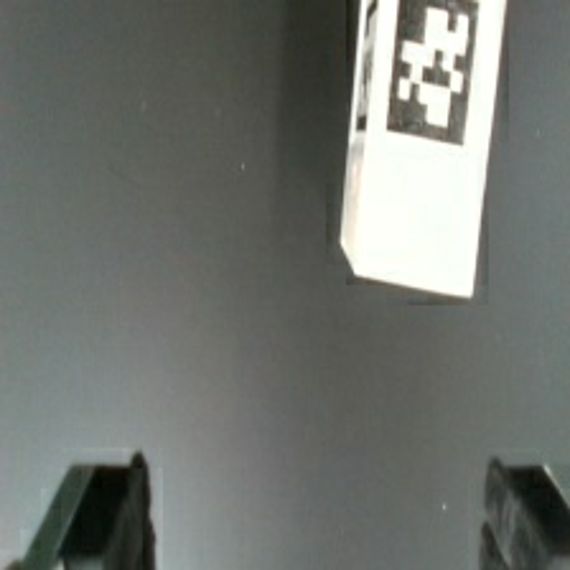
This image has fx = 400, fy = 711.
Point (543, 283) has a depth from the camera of 0.14 metres.
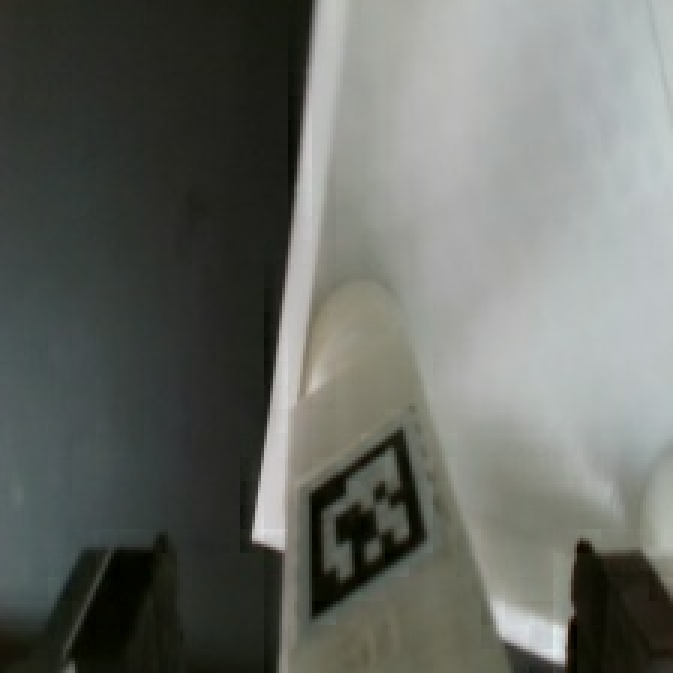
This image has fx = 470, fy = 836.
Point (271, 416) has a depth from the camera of 0.15 metres.
